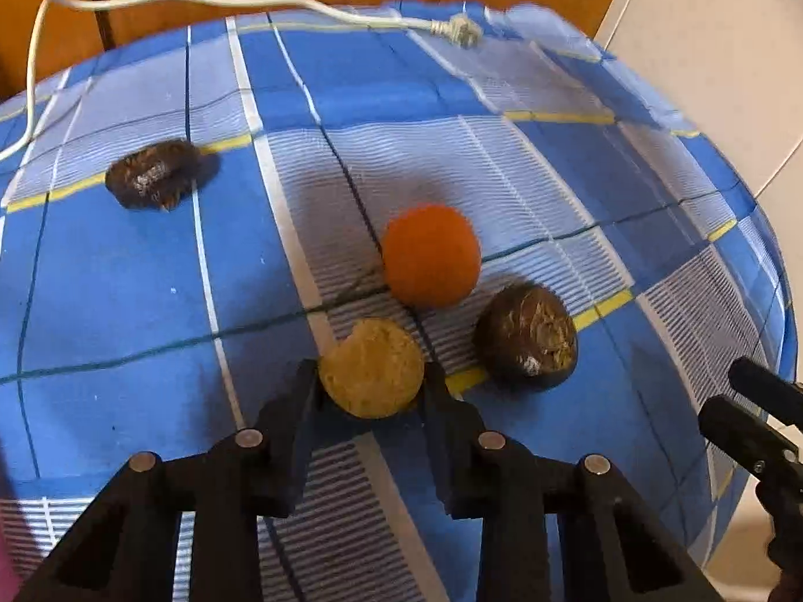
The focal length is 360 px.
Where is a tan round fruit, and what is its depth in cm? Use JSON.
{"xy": [372, 368], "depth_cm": 10.6}
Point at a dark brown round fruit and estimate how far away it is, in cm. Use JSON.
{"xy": [526, 338], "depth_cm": 12.1}
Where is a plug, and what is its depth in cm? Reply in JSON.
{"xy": [462, 29], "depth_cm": 28.2}
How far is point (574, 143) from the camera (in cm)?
23.8
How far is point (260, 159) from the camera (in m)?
0.175
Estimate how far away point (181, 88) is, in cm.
20.1
